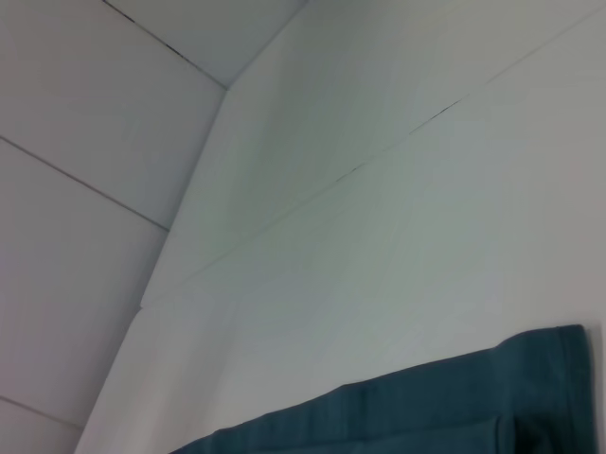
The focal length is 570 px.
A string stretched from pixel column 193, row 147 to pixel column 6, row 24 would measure 0.402 meters.
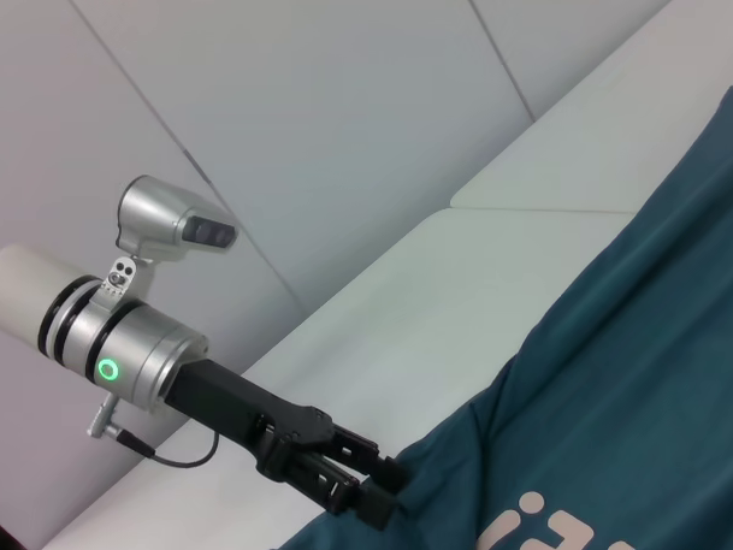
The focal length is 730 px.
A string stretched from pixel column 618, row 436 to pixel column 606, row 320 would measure 0.111 meters.
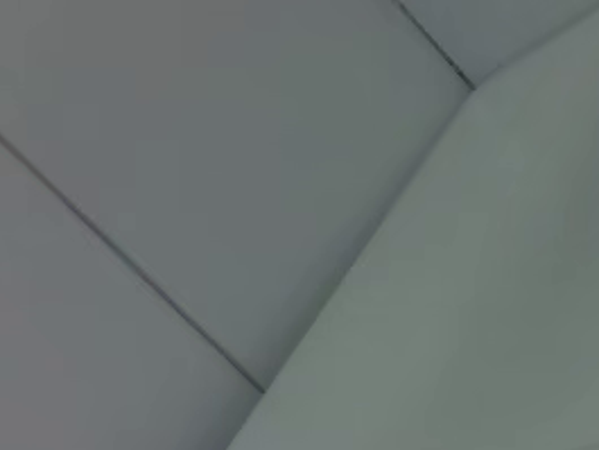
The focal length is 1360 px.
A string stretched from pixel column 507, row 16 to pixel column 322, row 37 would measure 0.167 meters.
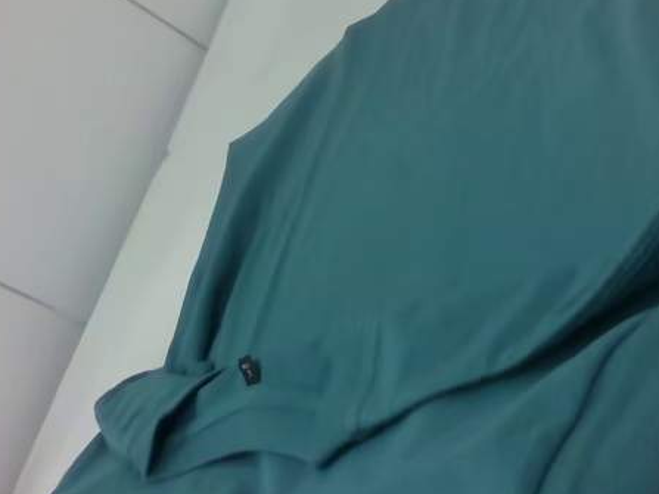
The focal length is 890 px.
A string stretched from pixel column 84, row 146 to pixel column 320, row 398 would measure 0.728 meters.
